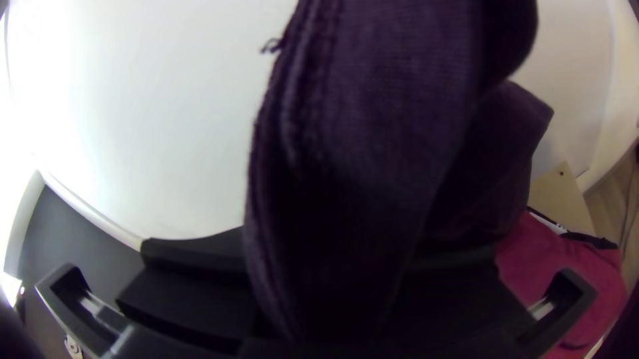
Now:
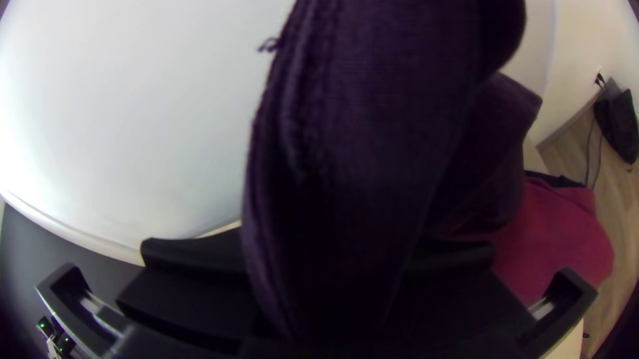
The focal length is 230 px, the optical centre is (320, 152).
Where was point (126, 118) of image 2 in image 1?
[228, 150]
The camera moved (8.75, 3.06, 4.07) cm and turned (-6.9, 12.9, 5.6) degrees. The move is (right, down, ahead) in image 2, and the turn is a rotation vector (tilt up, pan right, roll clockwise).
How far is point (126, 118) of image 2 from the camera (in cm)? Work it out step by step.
Same point in image 1: (228, 150)
Lens distortion: too large to triangulate
Depth by eye ≈ 27.2 cm
